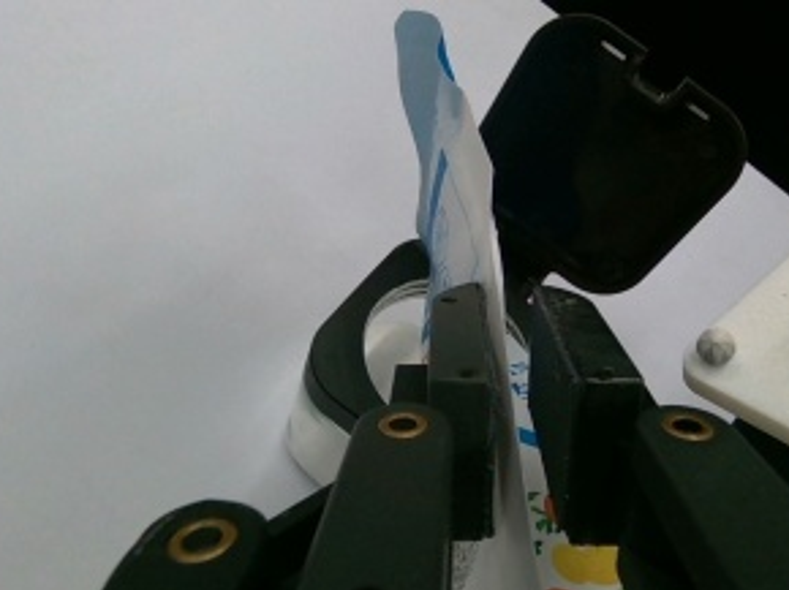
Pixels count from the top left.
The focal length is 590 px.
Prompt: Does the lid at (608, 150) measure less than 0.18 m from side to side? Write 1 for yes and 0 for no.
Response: 1

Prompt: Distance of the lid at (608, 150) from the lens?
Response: About 17.9 cm.

